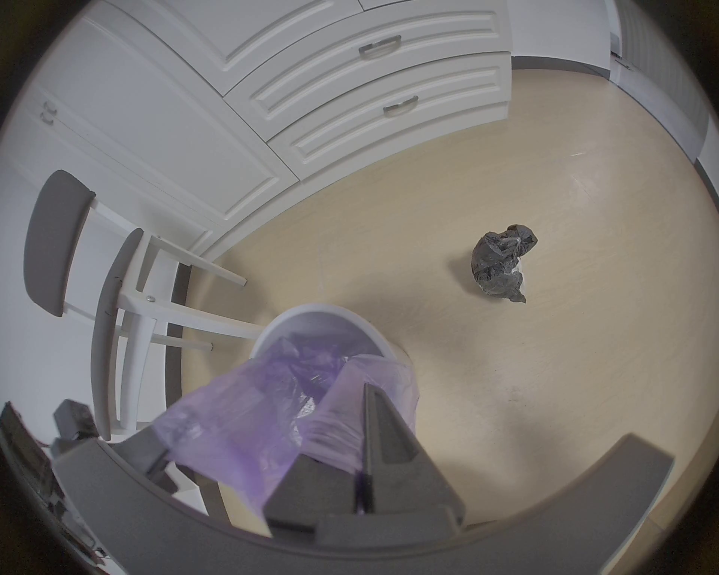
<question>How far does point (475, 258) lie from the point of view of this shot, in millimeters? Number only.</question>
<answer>275</answer>
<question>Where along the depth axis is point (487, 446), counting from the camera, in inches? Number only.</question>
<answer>10.5</answer>
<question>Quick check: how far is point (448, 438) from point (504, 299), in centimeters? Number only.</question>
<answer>30.1</answer>
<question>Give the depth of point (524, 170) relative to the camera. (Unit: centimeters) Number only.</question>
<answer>39.0</answer>
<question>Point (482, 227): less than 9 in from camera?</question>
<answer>No</answer>
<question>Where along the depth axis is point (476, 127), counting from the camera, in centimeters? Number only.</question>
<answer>49.4</answer>
